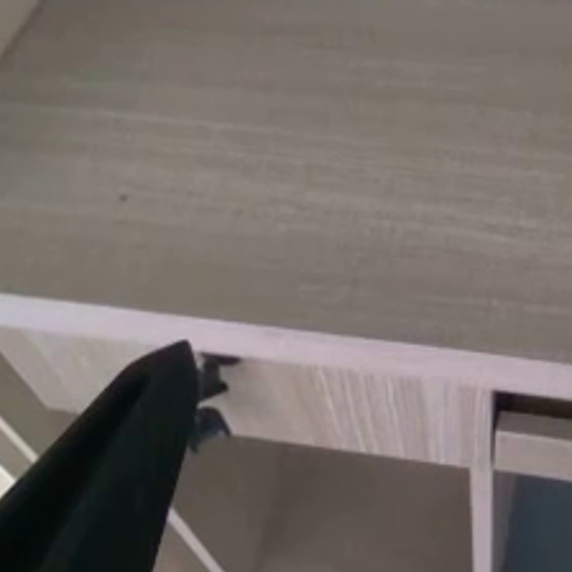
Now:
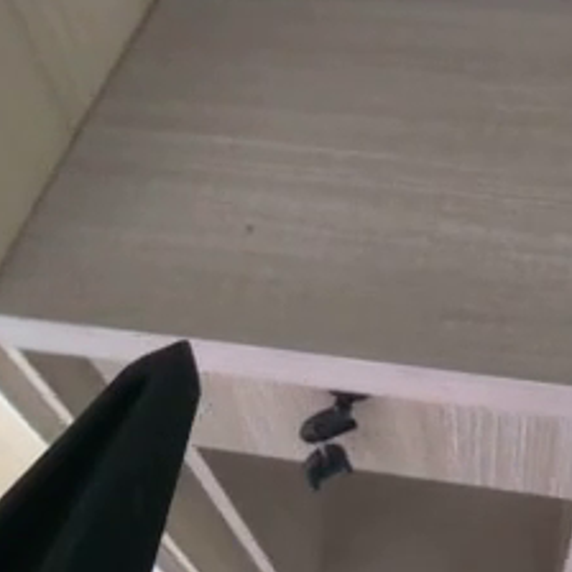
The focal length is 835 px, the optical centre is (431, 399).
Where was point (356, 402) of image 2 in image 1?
[226, 365]
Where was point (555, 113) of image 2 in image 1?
[429, 87]
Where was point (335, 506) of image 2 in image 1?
[277, 488]
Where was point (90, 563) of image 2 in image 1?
on the gripper
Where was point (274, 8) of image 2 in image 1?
out of view
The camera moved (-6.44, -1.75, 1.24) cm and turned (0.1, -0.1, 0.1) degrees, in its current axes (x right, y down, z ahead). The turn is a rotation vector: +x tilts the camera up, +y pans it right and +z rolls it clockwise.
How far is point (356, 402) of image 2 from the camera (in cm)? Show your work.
In image 1: (226, 365)
Lens distortion: small
Without the rotation = (226, 365) rotated by (-0.1, 0.1, -0.1) degrees = (228, 367)
Shift in x = 228 - 356 = -128 px
Pixels from centre = 228 - 431 = -203 px
Depth = (focal length × move right - pixels from centre × move ahead) / shift = (835 × (-6.44) - (-203) × 1.24) / (-128) = (-5377.4 - (-251.72)) / (-128) = -5125.68 / (-128) = 40.0 cm
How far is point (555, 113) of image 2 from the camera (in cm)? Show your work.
In image 1: (429, 87)
Lens distortion: small
Without the rotation = (429, 87) rotated by (-0.1, 0.1, -0.1) degrees = (430, 89)
Shift in x = 430 - 555 = -125 px
Pixels from centre = 430 - 431 = -1 px
Depth = (focal length × move right - pixels from centre × move ahead) / shift = (835 × (-6.44) - (-1) × 1.24) / (-125) = (-5377.4 - (-1.24)) / (-125) = -5376.16 / (-125) = 43.0 cm
